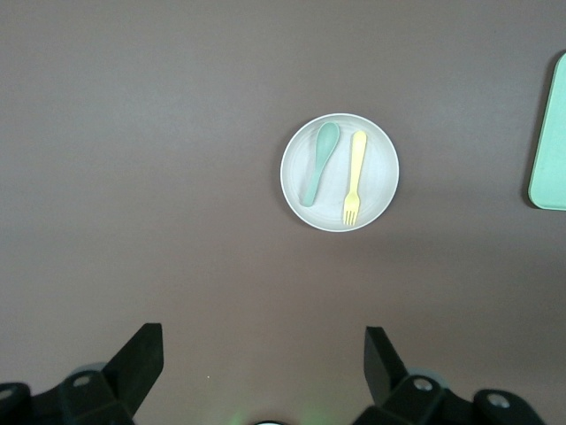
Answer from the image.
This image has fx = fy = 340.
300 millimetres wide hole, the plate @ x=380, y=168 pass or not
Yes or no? yes
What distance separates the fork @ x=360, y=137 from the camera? It's about 580 millimetres away.
